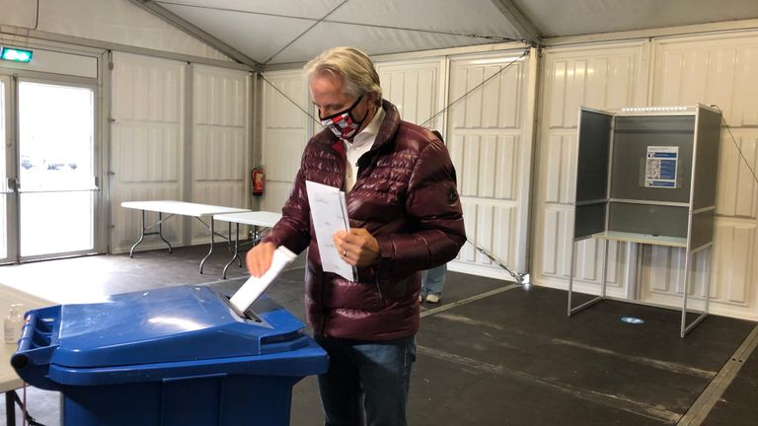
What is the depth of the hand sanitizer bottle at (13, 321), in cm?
169.6
